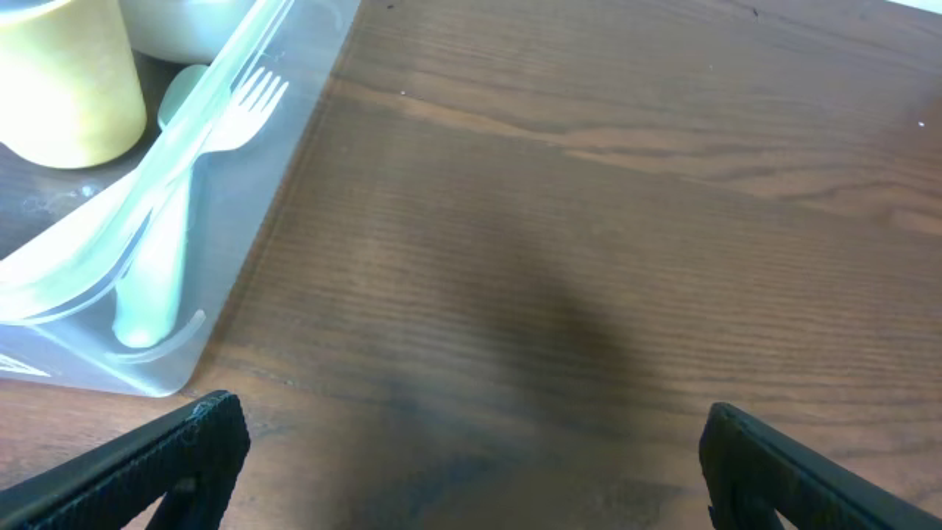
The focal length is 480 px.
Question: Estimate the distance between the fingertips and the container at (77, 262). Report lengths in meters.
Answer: 0.122

